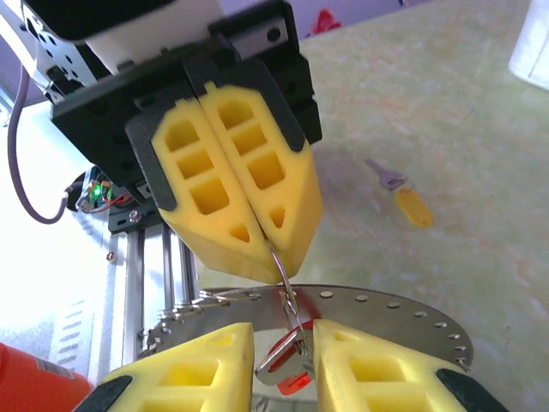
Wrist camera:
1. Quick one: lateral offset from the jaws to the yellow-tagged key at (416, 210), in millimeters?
Right by 133 millimeters.
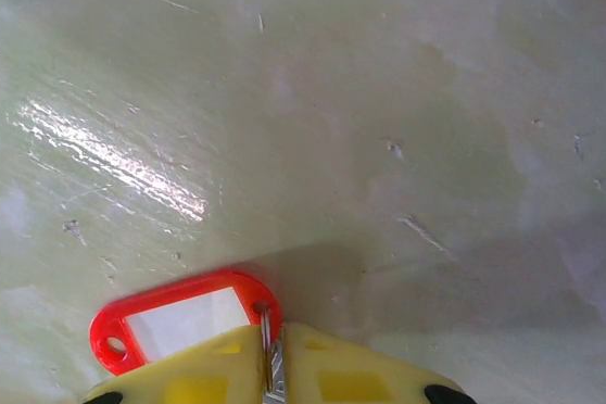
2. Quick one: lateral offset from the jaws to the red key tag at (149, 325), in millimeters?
Left by 30 millimeters.
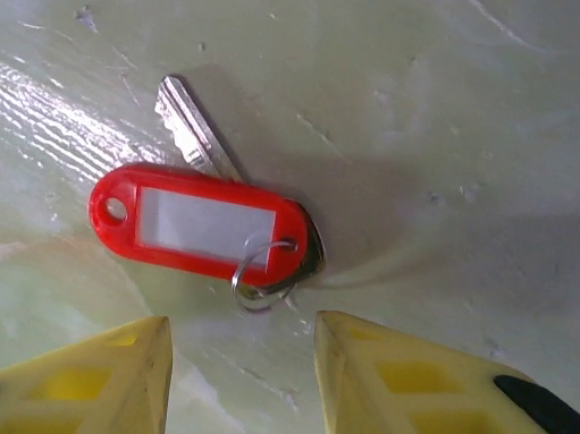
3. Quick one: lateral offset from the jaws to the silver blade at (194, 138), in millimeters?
Left by 10 millimeters.
